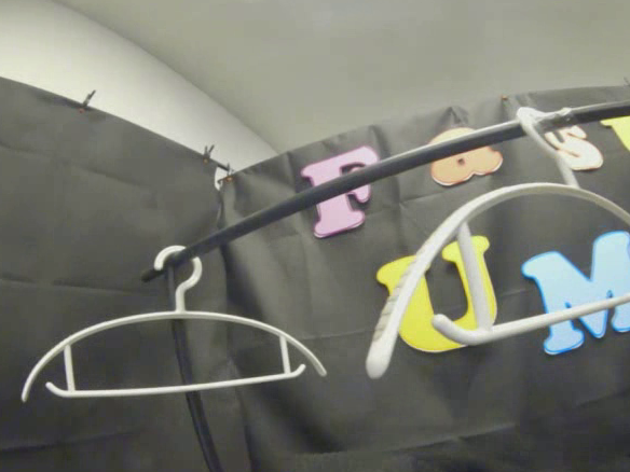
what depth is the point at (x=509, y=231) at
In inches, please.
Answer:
approx. 33.5 inches
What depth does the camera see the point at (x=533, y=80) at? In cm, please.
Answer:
approx. 193.8 centimeters
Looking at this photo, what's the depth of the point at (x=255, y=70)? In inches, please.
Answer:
approx. 84.7 inches
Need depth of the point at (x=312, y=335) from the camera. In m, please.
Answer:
approx. 0.968 meters
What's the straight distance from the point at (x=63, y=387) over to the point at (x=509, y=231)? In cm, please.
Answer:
approx. 119.7 centimeters
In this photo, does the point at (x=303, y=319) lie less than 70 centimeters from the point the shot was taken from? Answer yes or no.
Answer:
no
